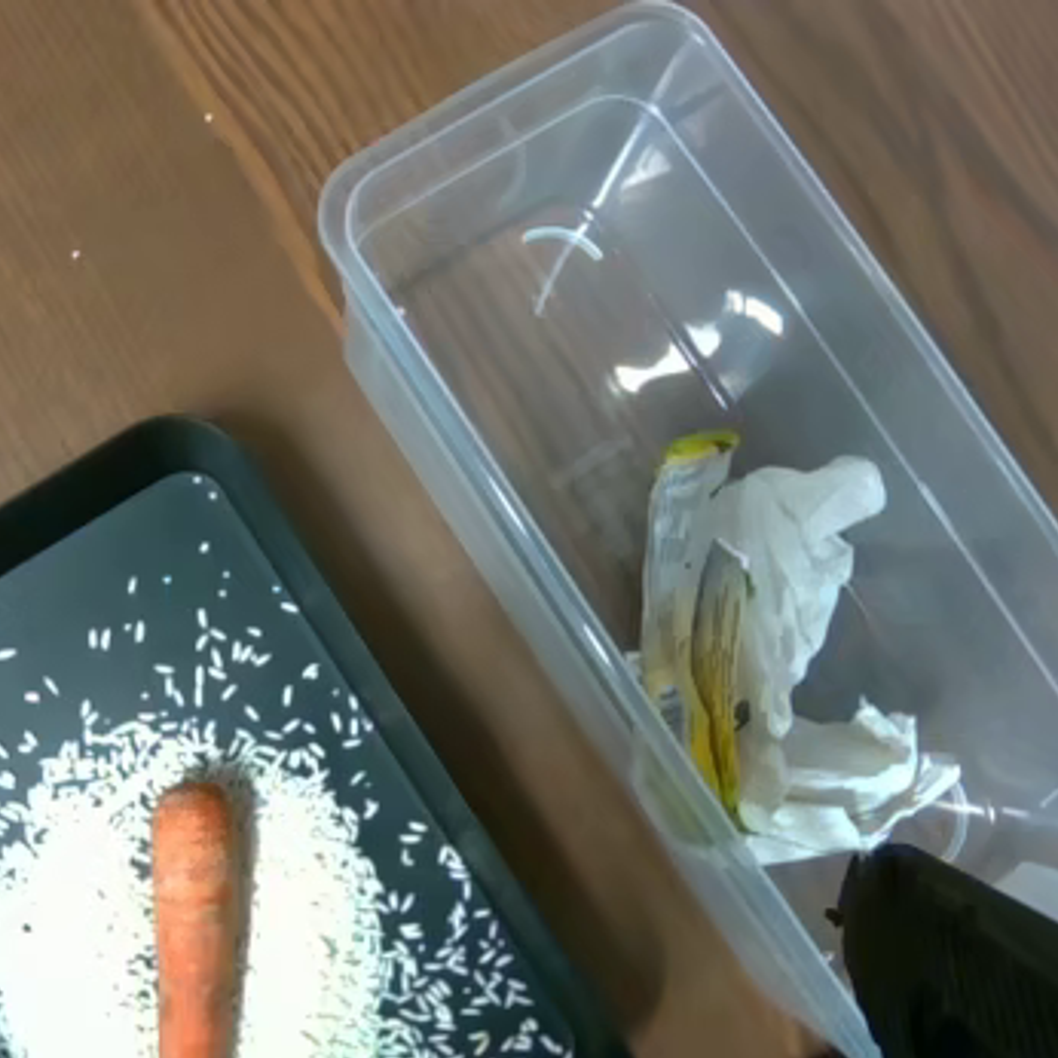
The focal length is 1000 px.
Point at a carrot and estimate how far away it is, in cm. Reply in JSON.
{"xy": [200, 869], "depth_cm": 31.4}
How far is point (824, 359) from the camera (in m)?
0.316
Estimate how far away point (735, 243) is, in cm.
32.2
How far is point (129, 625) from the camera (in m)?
0.339
